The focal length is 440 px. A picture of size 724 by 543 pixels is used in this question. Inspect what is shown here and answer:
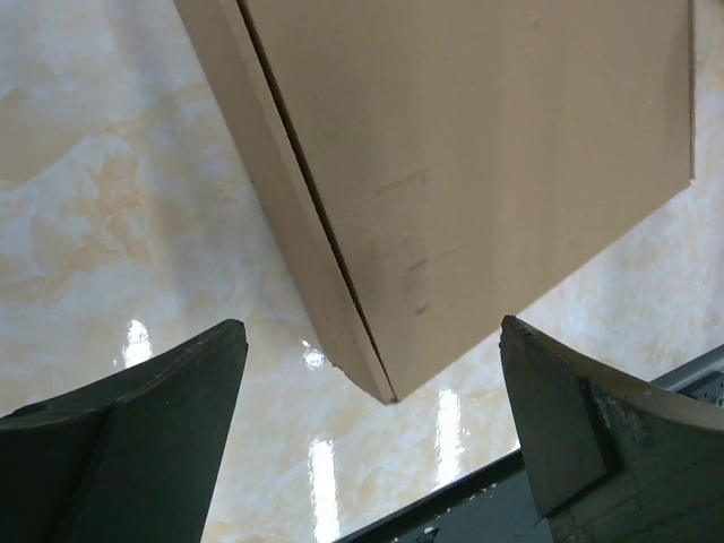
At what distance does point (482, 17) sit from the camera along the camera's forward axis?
177 mm

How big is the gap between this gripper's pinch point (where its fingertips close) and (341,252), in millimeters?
33

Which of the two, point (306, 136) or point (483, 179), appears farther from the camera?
point (483, 179)

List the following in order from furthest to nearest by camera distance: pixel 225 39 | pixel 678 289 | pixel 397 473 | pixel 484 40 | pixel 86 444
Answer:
pixel 678 289
pixel 397 473
pixel 484 40
pixel 225 39
pixel 86 444

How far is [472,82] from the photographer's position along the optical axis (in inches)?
7.11

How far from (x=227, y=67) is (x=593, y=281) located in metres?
0.324

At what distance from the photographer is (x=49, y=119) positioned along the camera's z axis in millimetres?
161

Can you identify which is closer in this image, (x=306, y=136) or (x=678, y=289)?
(x=306, y=136)

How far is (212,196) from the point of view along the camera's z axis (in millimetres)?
196

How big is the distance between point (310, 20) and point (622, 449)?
0.477 feet

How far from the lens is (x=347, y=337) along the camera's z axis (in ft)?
0.613

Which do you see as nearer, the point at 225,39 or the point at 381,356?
the point at 225,39

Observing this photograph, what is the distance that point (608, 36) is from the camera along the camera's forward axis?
218 mm

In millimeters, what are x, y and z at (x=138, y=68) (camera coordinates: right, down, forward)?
(-90, -80, 172)

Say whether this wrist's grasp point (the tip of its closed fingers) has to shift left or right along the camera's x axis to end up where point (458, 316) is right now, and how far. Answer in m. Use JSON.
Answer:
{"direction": "right", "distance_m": 0.041}

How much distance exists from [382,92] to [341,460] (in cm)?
20.8

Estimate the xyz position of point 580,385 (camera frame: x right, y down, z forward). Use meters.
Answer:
(0.044, 0.023, 0.090)

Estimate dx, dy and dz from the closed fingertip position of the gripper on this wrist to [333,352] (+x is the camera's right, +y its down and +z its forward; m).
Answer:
(-0.019, 0.022, 0.077)

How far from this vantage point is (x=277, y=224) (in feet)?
0.654

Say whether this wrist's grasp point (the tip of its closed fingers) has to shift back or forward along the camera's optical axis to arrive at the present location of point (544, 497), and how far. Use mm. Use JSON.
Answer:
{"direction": "back", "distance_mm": 40}

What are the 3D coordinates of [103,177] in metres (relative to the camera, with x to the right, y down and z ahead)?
(-0.104, -0.038, 0.173)

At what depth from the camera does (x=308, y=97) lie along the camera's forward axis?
147 mm

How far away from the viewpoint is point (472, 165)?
189mm

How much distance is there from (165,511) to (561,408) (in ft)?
0.293

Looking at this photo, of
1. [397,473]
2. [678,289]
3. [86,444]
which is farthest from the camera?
[678,289]

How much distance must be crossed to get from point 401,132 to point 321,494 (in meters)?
0.212

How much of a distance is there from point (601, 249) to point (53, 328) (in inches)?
10.73
